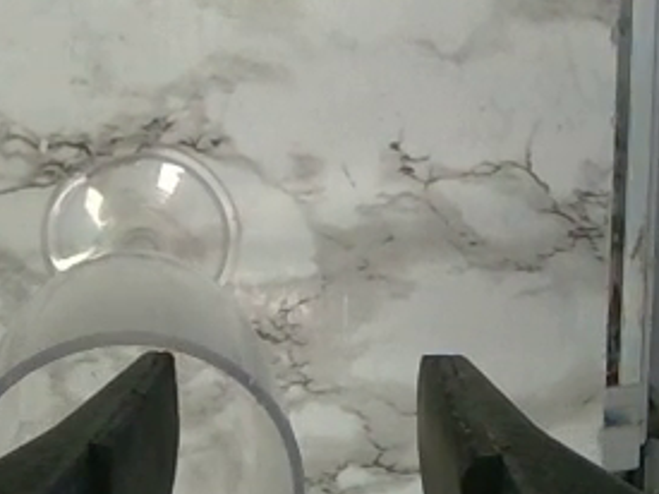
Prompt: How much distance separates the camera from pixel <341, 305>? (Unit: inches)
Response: around 14.2 inches

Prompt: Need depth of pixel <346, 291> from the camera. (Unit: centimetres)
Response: around 36.1 centimetres

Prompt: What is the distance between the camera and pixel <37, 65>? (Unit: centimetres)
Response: around 32.5 centimetres

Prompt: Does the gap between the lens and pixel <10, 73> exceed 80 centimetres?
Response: no

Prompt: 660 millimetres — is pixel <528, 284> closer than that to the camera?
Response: yes

